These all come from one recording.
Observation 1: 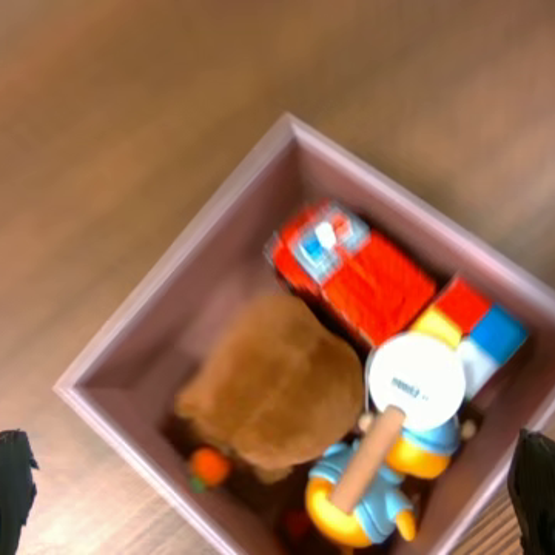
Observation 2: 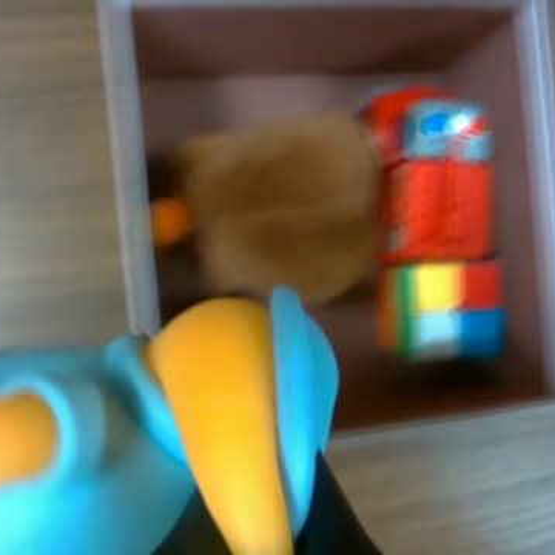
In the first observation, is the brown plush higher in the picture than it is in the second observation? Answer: No
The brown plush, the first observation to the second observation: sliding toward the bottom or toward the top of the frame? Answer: Toward the top
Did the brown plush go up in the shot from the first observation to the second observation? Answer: Yes
